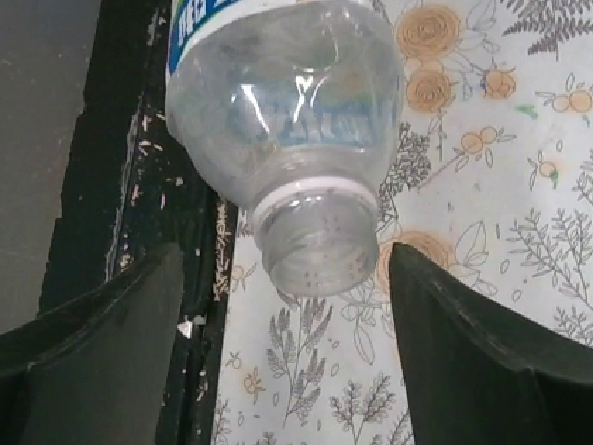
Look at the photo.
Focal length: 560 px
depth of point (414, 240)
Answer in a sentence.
The distance between the camera and point (414, 240) comes out to 31 cm.
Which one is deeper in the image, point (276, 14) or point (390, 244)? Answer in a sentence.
Checking point (390, 244) against point (276, 14), the farther from the camera turns out to be point (390, 244).
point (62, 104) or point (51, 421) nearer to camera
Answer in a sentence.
Of point (62, 104) and point (51, 421), the lower depth value goes to point (51, 421).
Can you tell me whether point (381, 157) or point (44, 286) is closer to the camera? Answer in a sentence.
In the depth comparison of point (381, 157) and point (44, 286), the closer one is point (381, 157).
